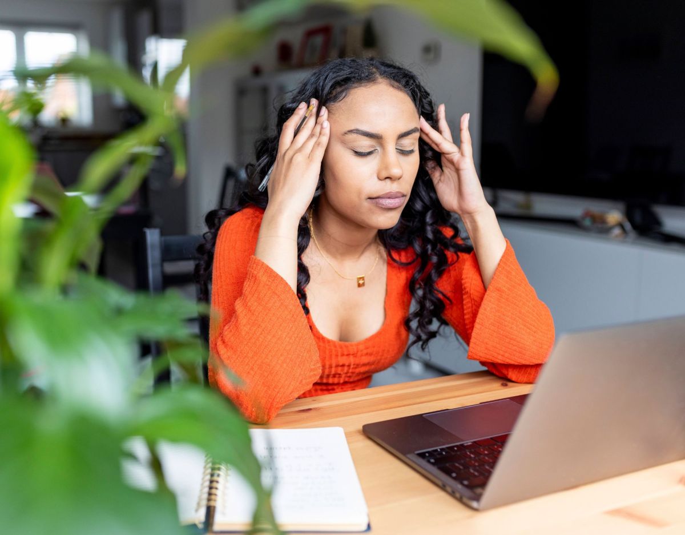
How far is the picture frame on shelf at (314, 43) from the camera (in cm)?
474.2
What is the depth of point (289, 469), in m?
0.708
